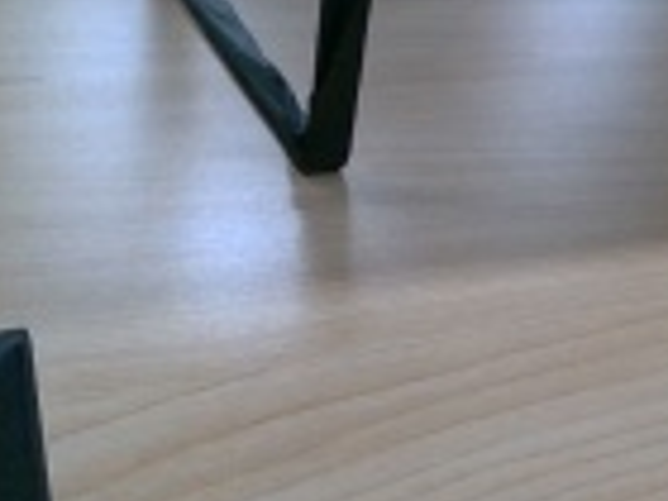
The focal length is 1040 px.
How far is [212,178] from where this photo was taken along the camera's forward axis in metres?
0.293

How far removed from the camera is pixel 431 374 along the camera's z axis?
23.0 centimetres

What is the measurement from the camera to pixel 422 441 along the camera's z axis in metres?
0.211

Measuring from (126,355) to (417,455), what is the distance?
6.7cm

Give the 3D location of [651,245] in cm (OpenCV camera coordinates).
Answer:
(8.9, -0.1, 28.4)

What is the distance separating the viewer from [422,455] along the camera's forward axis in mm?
207

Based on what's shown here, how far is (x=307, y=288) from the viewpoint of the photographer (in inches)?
9.97

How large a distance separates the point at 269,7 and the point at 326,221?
0.156 metres

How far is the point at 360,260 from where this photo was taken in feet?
0.872

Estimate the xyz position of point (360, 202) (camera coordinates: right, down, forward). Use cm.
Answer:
(0.8, -1.3, 29.0)

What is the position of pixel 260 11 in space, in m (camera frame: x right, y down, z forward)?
(-0.026, -0.089, 0.401)

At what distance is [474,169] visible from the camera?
1.024ft

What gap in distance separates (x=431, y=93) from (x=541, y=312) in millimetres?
124

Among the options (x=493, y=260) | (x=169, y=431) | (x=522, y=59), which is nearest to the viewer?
(x=169, y=431)

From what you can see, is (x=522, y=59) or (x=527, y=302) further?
(x=522, y=59)

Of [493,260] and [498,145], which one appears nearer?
[493,260]

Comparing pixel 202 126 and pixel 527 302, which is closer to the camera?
pixel 527 302

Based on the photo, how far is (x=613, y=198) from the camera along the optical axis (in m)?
0.304

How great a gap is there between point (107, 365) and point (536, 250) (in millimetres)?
117

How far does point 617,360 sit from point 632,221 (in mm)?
68

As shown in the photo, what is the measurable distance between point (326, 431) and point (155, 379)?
38 millimetres

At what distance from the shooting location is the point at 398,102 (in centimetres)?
34.5

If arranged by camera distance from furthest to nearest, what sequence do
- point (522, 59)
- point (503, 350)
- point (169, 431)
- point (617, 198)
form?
point (522, 59)
point (617, 198)
point (503, 350)
point (169, 431)
